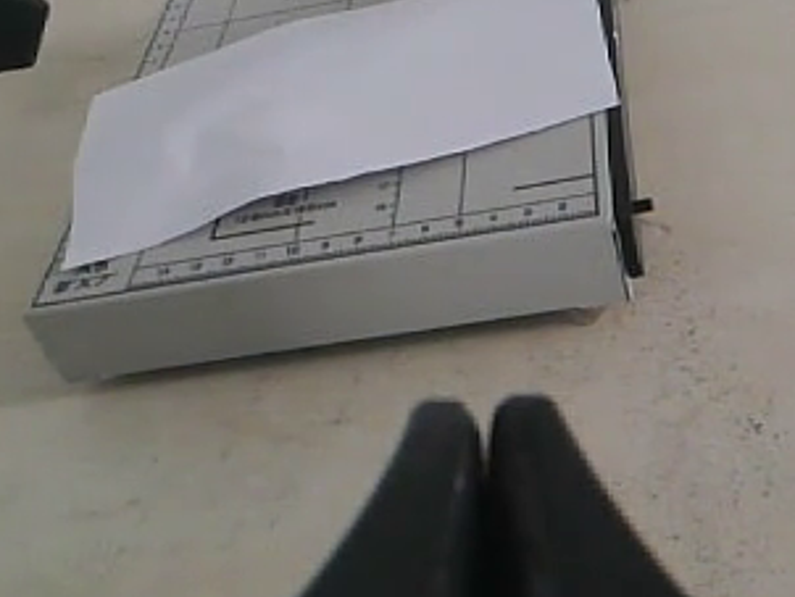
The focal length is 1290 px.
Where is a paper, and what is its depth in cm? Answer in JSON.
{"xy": [480, 61], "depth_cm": 43.3}
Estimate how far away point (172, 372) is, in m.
0.408
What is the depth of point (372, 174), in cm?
39.7
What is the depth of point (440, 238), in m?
0.366
